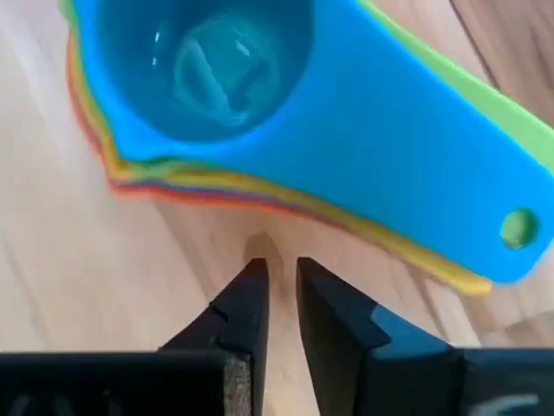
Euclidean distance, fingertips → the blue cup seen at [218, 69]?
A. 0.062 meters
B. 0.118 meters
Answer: A
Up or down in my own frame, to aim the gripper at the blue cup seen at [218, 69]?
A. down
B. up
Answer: B
